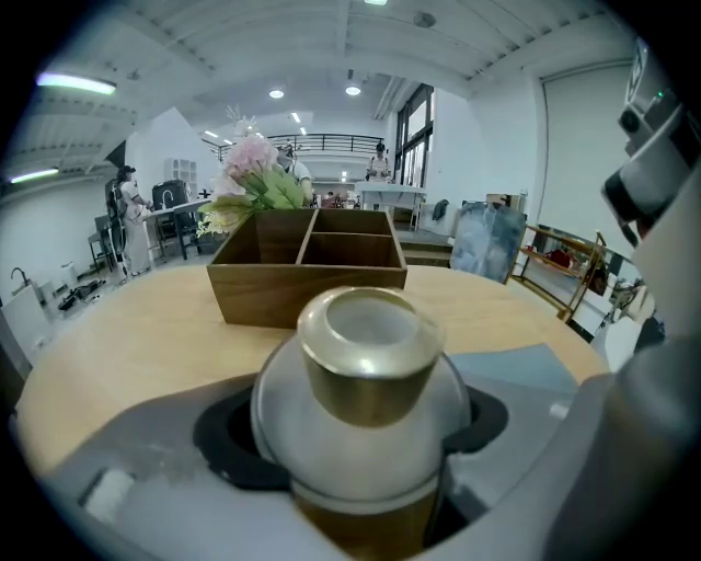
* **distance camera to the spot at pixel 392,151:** 486.7 centimeters.
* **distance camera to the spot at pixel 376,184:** 233.5 centimeters.
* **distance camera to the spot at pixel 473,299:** 23.3 centimeters.
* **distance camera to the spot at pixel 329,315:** 6.8 centimeters.
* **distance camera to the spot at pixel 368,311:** 6.9 centimeters.
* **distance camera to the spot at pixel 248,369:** 11.2 centimeters.
